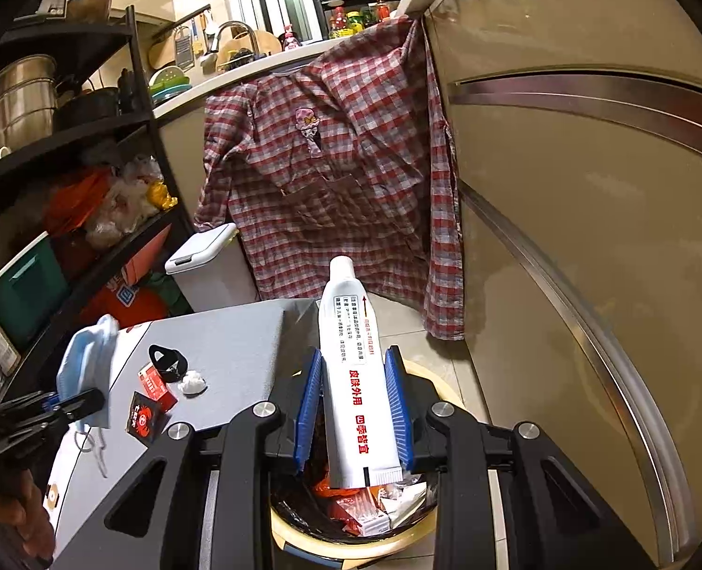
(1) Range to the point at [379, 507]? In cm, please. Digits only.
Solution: 36.9
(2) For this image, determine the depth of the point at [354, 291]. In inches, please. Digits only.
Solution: 5.6
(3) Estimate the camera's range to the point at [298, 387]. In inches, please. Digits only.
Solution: 3.6
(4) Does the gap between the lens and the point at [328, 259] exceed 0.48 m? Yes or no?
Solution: yes
